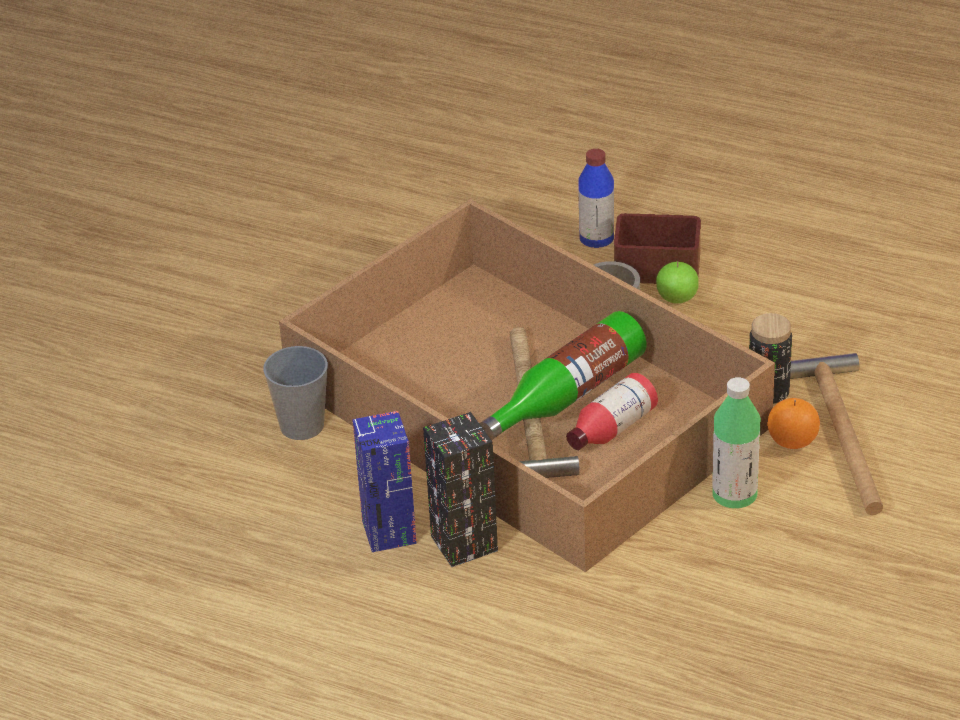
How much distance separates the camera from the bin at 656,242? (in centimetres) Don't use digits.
Three hundred ninety-eight centimetres.
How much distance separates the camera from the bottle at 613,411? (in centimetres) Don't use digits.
Three hundred sixty-one centimetres.
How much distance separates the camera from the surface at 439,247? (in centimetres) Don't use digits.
Three hundred eighty-nine centimetres.
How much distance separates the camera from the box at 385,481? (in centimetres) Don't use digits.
Three hundred forty-one centimetres.
